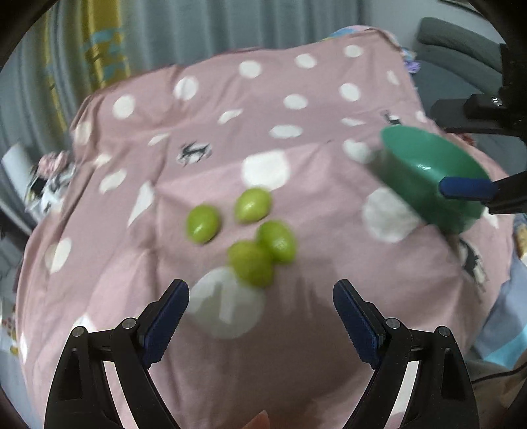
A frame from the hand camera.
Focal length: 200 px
At what distance from the camera does the green fruit at pixel <251, 262> appear?

16.3cm.

At what distance from the camera does the spotted cloth at pixel <169, 140> appear?

42.6cm.

At what distance from the camera does the green bowl at pixel <414, 160> appear?

27.8cm.

What would you say the width of the green fruit at pixel <251, 262> is?

3.3cm.

